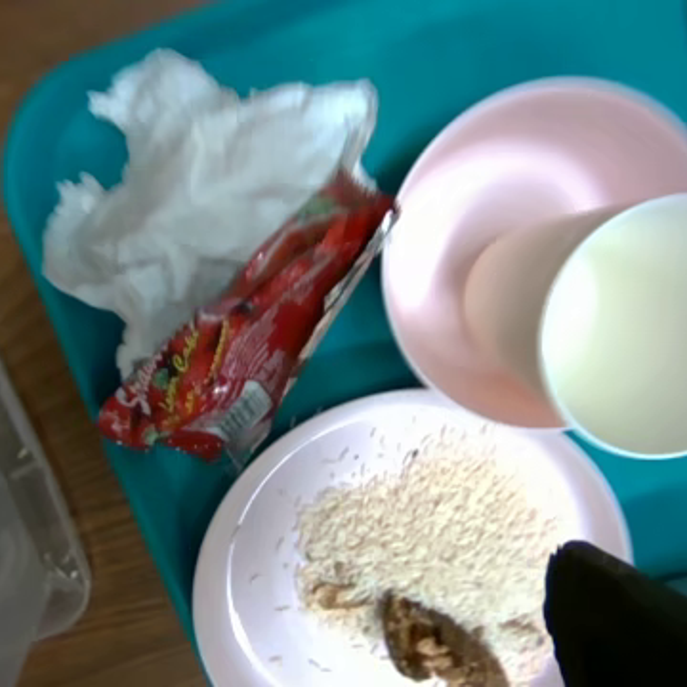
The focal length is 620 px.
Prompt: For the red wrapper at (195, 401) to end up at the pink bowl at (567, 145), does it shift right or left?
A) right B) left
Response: A)

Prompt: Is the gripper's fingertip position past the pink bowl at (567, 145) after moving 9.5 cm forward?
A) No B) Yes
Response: A)

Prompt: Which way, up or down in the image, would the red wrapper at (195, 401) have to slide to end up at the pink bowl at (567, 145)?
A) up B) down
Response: A)

